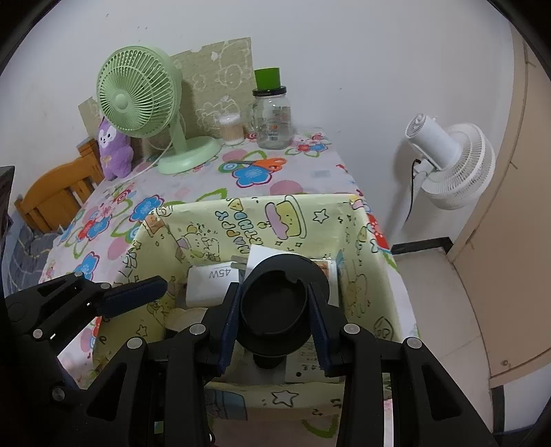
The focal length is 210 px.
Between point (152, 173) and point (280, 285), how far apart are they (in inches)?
19.92

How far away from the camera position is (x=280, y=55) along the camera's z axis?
0.39 m

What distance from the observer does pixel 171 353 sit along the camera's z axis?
0.06 metres

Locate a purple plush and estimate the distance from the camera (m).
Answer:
[114,148], 0.435 m

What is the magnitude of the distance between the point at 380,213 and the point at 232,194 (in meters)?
0.68

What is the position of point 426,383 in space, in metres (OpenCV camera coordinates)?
(0.054, 0.052, 0.046)

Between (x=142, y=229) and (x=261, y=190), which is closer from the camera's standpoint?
(x=142, y=229)

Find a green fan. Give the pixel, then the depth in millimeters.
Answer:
[138,93], 257 millimeters

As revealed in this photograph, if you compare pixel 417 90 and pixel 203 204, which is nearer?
pixel 203 204

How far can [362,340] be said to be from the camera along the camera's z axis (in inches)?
2.72

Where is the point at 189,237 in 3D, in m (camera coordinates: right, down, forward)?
(-0.085, 0.002, 0.203)

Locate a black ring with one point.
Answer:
[276,306]

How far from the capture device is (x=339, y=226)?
7.33 inches

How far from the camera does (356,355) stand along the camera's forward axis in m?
0.06

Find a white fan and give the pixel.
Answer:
[448,165]

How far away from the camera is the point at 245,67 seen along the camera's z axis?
413 mm

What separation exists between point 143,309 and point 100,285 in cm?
5.3

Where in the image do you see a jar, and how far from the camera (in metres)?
(274, 117), 0.395 metres

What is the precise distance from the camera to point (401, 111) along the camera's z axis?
48.5 centimetres

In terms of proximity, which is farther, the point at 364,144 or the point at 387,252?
the point at 364,144

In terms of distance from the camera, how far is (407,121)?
0.51 m

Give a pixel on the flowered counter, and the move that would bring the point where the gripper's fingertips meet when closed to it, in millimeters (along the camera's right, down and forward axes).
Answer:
(114, 220), offset (-337, -69, 225)

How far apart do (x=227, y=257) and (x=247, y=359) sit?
0.349 ft
